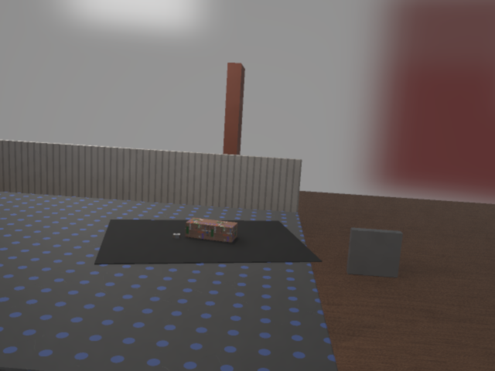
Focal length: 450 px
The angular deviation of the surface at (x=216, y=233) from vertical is 0 deg.
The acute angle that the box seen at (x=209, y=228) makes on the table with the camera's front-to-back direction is 78 deg.
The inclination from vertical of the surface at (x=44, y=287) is 90 deg.
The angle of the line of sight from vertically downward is 80 deg.
